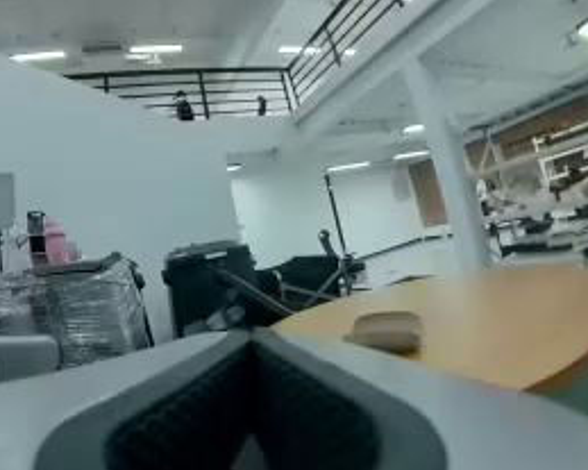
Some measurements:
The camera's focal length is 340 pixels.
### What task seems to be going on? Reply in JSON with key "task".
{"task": "unclear; the gripper is near a table but isn't visibly holding anything"}

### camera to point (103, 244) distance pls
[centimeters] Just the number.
231

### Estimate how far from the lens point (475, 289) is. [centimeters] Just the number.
104

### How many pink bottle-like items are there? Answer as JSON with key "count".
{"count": 1}

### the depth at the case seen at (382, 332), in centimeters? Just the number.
74

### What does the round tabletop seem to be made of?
The round tabletop looks like it is made of wood or a wood-look laminate.

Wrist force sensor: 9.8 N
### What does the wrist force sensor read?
The wrist force sensor reads 9.8 N.

